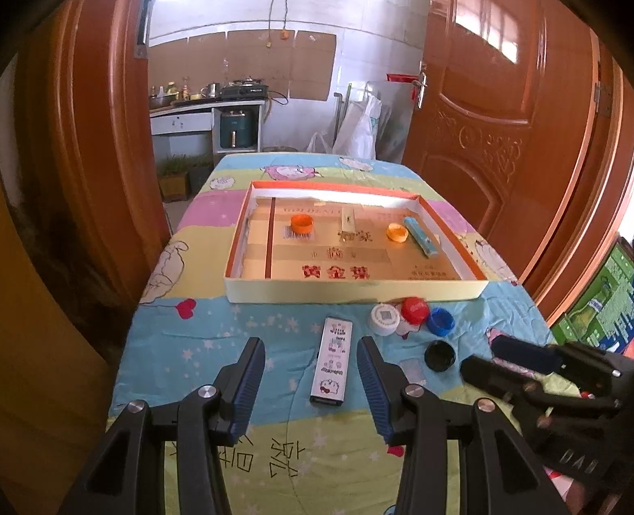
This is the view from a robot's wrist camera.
What's the z-distance of the white cartoon box seen at x=332, y=360 from the camera?
Answer:
The estimated depth of the white cartoon box seen at x=332, y=360 from the camera is 185 mm.
the depth at the surface at x=454, y=138?
Answer:
Seen from the camera, the surface at x=454, y=138 lies at a depth of 753 mm.
Work out how far the red cap seen at x=414, y=309 is from the camera's viewpoint.
Answer:
In this image, the depth of the red cap seen at x=414, y=309 is roughly 234 mm.
Does the shallow cardboard tray seen at x=355, y=288 appear closer to the camera than the kitchen counter seen at x=205, y=106 in this picture? Write 1 for yes and 0 for no.
Answer:
1
Tell me the distance between the camera and the gold box seen at x=347, y=220.
Answer:
The camera is separated from the gold box seen at x=347, y=220 by 325 mm.
Give the depth of the black cap seen at x=439, y=355 relative to the camera.
Answer:
Relative to the camera, the black cap seen at x=439, y=355 sits at a depth of 195 mm.
